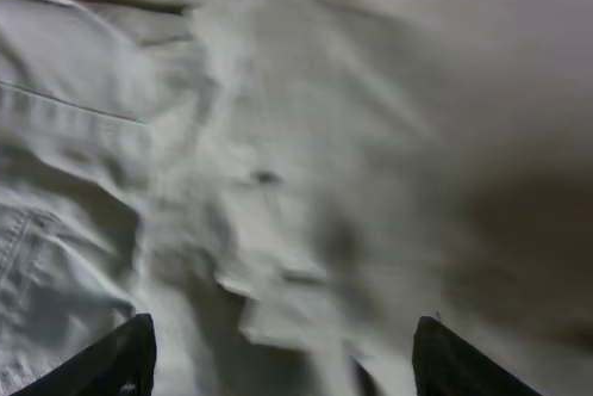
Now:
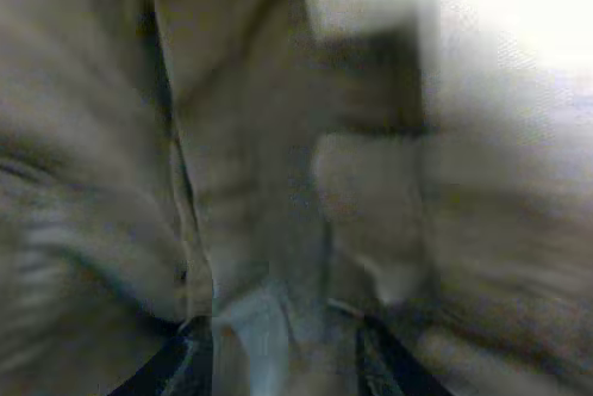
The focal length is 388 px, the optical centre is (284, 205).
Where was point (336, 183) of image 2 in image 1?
[230, 250]
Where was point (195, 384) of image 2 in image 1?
on the gripper
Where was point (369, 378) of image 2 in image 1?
on the gripper
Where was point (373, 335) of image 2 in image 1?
on the gripper
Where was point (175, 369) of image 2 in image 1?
on the gripper
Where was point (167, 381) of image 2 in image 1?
on the gripper
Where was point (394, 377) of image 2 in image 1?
on the gripper
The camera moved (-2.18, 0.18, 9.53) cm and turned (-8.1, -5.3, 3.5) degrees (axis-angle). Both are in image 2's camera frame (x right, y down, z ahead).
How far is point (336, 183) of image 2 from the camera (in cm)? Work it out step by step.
Match in image 1: (230, 250)
Lens distortion: small
With the camera's turn undone = (230, 250) rotated by (8.1, 5.3, -3.5) degrees = (268, 197)
Parallax in x = 268 - 336 = -68 px
Pixels from centre = 268 - 284 = -16 px
Depth = (focal length * move right - pixels from centre * move ahead) / parallax = (388 * (-2.18) - (-16) * 9.53) / (-68) = (-845.84 - (-152.48)) / (-68) = -693.36 / (-68) = 10.2 cm
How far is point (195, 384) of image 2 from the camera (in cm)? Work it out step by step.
Match in image 1: it moves with the camera, so can't triangulate
Estimated depth: about 7.9 cm
